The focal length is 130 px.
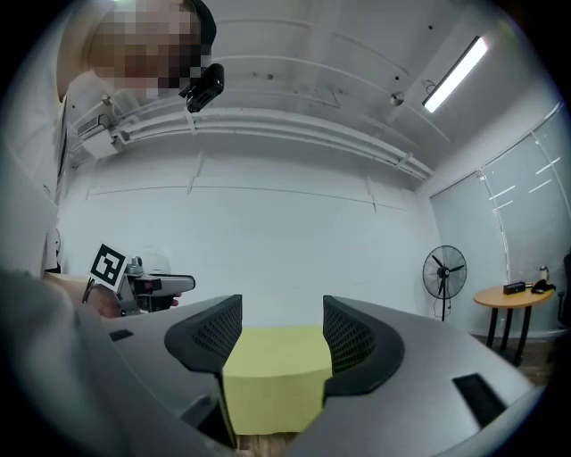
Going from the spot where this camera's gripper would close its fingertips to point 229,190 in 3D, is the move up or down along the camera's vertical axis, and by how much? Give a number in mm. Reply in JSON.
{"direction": "up", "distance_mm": 488}

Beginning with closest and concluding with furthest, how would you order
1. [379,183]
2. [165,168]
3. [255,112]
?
[255,112], [165,168], [379,183]

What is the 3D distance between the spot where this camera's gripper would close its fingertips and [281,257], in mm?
1223

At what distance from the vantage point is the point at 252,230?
1.34m

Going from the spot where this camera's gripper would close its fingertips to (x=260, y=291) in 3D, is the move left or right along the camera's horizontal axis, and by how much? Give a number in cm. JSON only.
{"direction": "left", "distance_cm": 22.3}

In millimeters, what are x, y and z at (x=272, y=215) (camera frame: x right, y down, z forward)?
(-128, -144, 1414)

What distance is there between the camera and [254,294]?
1.17m

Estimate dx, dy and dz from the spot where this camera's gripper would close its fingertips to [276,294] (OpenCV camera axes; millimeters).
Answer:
(-74, 562, 1095)

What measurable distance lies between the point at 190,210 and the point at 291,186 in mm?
1179

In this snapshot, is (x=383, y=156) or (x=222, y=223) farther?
(x=383, y=156)

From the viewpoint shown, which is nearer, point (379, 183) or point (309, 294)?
point (309, 294)

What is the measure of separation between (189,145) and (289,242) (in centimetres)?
199.0

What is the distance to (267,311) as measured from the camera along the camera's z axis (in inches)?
44.79

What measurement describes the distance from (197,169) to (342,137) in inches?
71.52

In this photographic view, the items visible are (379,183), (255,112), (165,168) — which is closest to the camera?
(255,112)

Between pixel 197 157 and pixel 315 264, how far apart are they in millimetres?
1977

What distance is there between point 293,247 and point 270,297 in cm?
53.7

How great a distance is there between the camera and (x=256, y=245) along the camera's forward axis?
4.269 feet

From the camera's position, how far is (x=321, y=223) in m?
1.48

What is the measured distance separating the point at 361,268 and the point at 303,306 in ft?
2.62

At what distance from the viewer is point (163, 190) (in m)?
1.30

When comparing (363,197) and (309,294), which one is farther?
(363,197)

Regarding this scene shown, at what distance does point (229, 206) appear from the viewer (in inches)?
53.93

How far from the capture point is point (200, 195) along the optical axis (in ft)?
4.44

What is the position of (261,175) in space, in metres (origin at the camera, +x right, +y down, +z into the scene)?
(-0.275, -0.650, 1.549)

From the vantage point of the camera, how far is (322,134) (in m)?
1.33

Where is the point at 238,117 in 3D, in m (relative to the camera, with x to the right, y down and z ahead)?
(-0.496, -1.207, 1.165)
